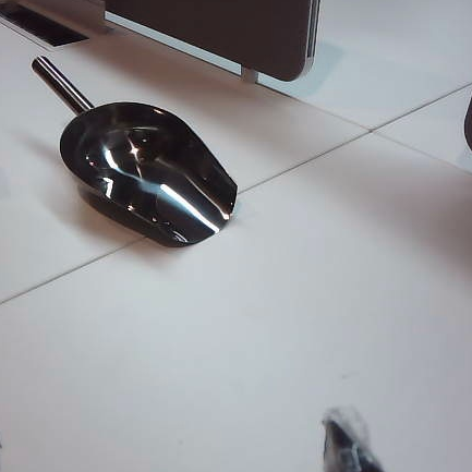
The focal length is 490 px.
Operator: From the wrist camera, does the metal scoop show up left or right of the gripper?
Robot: left
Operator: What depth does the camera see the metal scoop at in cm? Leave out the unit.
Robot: 44.3
